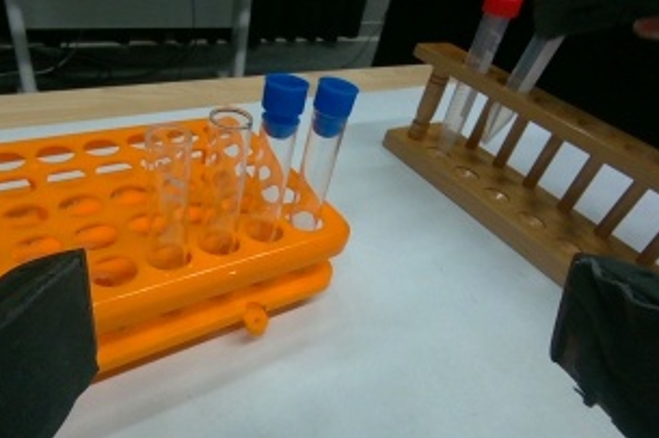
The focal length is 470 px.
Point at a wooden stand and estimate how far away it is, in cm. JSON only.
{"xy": [534, 221], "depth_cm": 32.3}
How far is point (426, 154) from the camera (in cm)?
36.7
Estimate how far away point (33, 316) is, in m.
0.069
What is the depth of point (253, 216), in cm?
20.6
